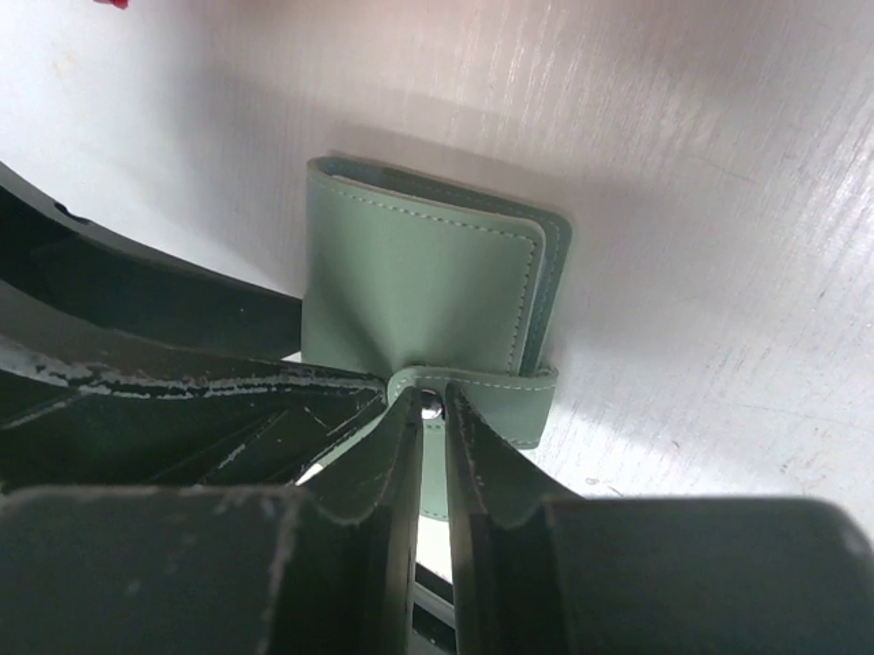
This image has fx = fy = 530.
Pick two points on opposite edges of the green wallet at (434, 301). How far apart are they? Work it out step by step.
Real span ≈ 7.3 cm
Edges: (308, 266), (545, 332)
Span in the image = sqrt((545 - 308)^2 + (332 - 266)^2) = 246 px
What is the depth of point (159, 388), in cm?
10.4
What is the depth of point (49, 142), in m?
0.224
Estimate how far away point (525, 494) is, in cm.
7.6
